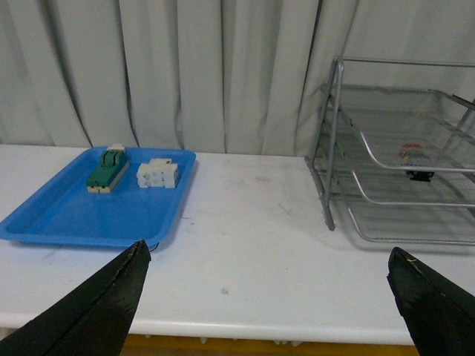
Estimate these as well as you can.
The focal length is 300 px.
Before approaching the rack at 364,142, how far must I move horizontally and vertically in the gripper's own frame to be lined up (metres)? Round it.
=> Right by 0.16 m, down by 0.08 m.
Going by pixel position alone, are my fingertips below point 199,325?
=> No.
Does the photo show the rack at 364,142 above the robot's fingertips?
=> Yes.
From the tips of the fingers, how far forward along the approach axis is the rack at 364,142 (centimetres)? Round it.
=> 29 cm.
